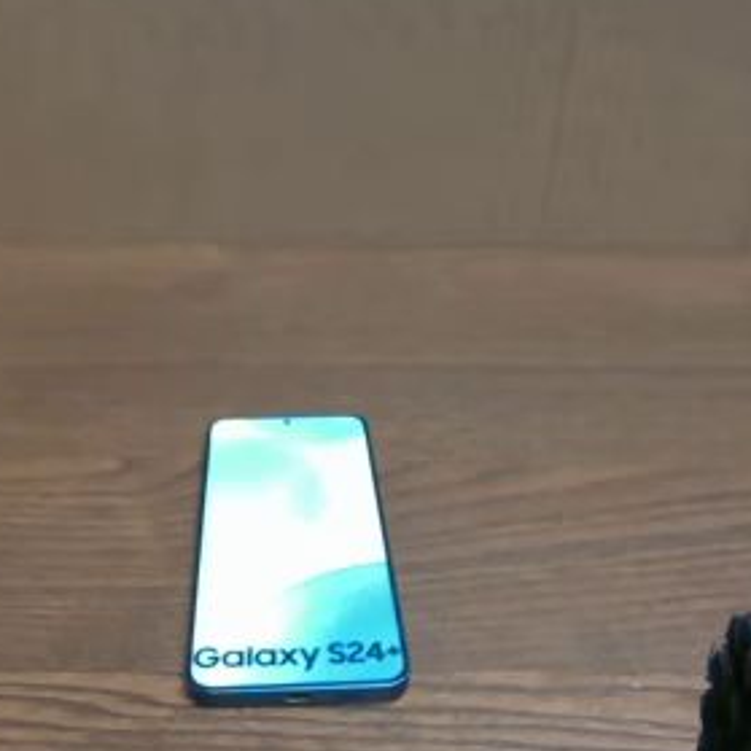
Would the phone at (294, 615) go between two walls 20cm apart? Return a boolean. true
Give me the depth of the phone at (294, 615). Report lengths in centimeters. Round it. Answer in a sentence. From where the picture was taken, the phone at (294, 615) is about 31cm away.
